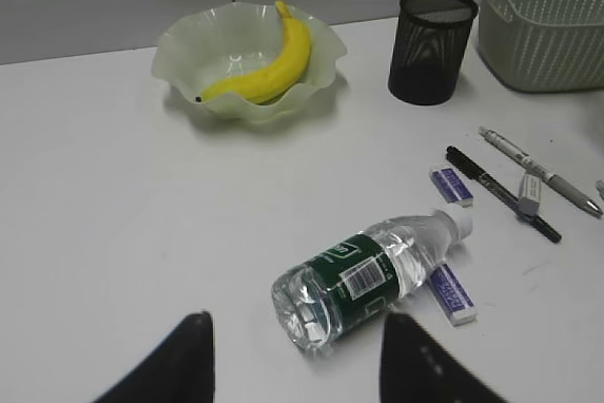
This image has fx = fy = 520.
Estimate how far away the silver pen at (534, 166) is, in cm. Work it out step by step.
Real size ≈ 14.6 cm
Opposite edges: (479, 127), (601, 214)
Size in pixels = √((601 - 479)² + (214 - 127)²) = 150 px
Distance = focal length · real size / size in pixels = 520 · 14.6 / 150 = 50.6 cm
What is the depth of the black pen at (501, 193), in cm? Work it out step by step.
Real size ≈ 13.6 cm
Opposite edges: (446, 150), (560, 239)
Size in pixels = √((560 - 446)² + (239 - 150)²) = 145 px
Distance = focal length · real size / size in pixels = 520 · 13.6 / 145 = 48.8 cm
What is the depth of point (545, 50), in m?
0.556
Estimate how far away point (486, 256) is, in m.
0.447
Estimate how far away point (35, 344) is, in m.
0.390
